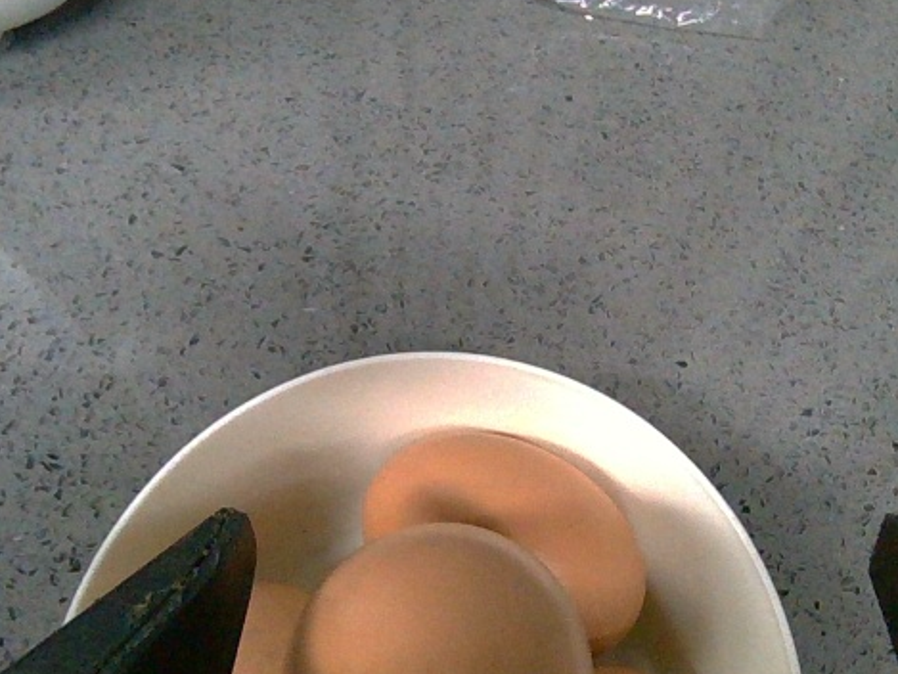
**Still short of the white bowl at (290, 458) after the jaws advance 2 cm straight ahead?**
yes

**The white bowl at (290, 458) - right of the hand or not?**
no

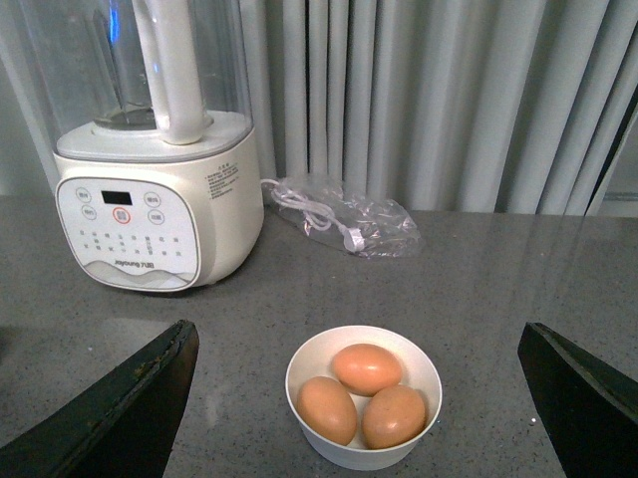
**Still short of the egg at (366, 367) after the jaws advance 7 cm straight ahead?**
yes

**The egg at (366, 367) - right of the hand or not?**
yes

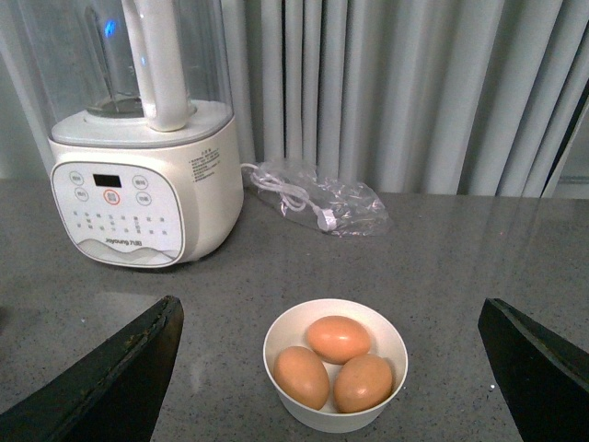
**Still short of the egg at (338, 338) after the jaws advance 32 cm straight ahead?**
no

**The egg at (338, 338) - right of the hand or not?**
yes

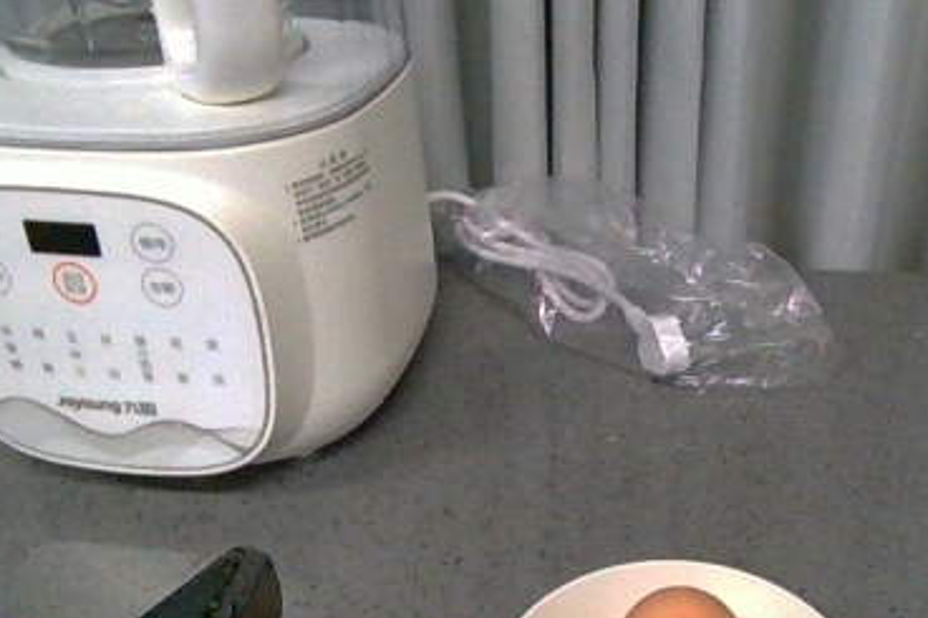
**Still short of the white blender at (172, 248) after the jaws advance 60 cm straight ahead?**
no

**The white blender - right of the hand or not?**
no

